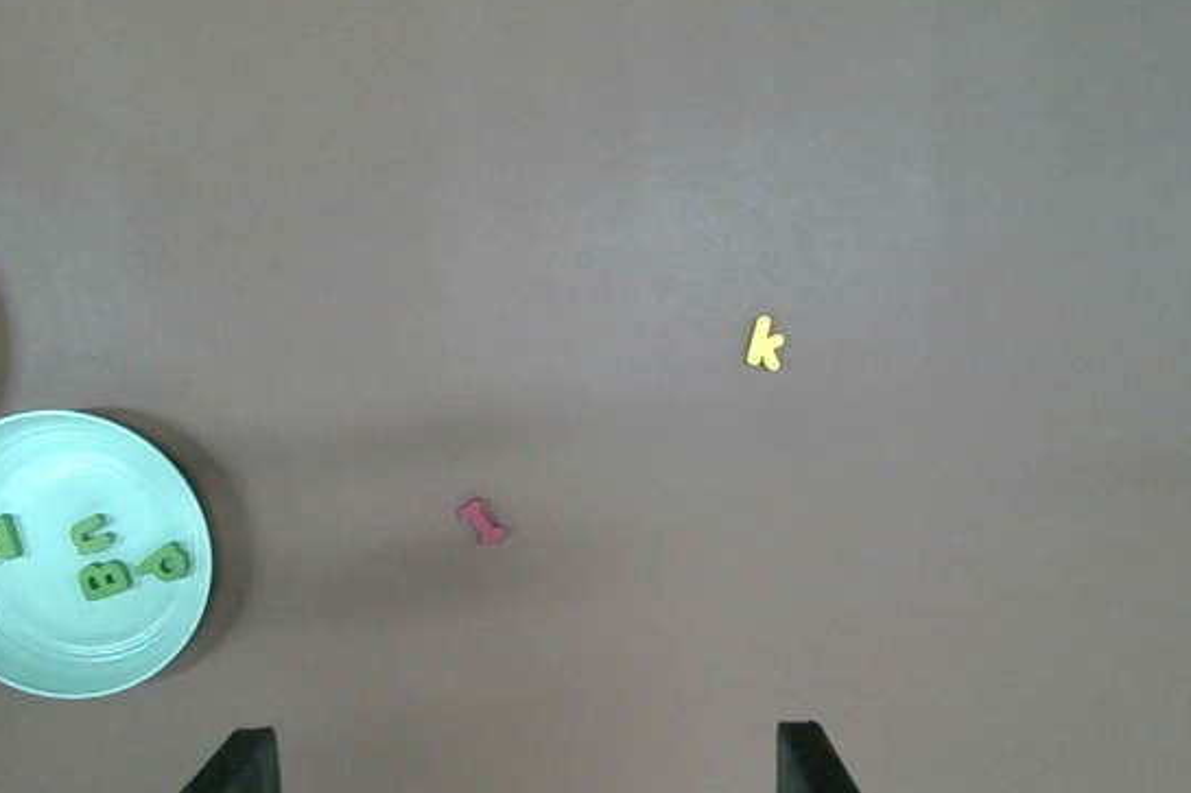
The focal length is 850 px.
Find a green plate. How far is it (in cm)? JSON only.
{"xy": [60, 540], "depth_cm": 58.0}
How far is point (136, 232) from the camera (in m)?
0.561
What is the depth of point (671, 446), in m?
0.583
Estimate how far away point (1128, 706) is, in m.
0.611
